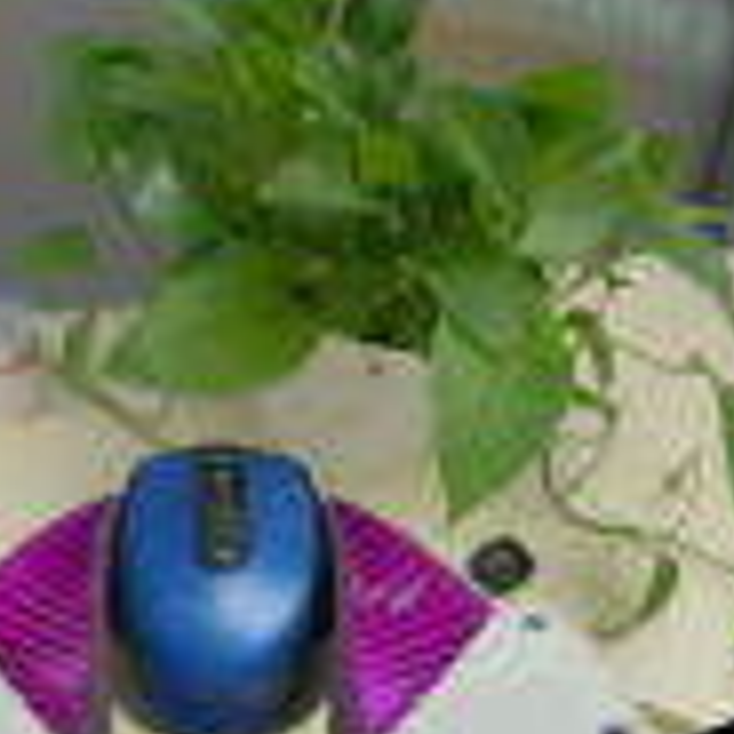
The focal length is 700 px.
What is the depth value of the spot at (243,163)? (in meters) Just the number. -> 0.376
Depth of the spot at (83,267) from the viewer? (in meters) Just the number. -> 0.404
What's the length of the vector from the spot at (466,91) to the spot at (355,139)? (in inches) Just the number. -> 2.4
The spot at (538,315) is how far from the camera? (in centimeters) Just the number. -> 33.2
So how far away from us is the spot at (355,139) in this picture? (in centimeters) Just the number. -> 29.8
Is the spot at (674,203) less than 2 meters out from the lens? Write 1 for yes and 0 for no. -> 1
